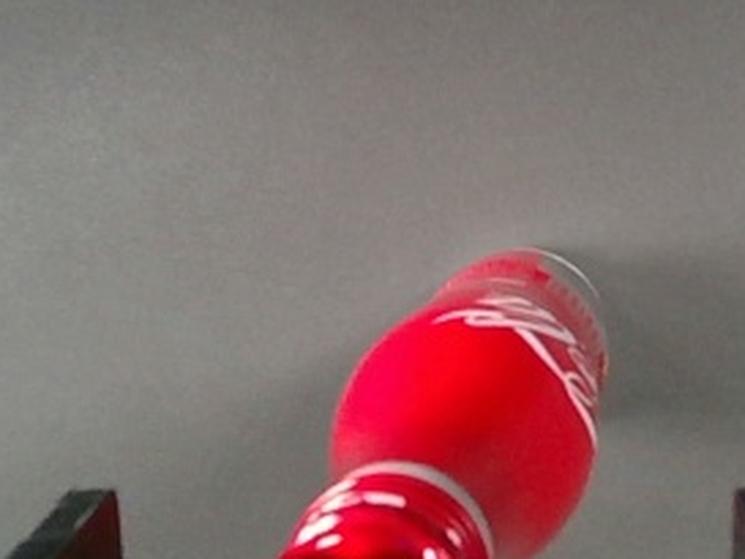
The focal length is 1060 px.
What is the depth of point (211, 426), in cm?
33.2
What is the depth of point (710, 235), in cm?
31.6
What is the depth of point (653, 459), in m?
0.316
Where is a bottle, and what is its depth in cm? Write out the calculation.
Position in the image: (465, 418)
Edge pixels: (339, 405), (537, 550)
Size in the image = sqrt((537 - 339)^2 + (550 - 405)^2) = 245 px
True size: about 4.3 cm
Depth = focal length * true size / size in the image = 1060 * 4.3 / 245 = 18.6 cm
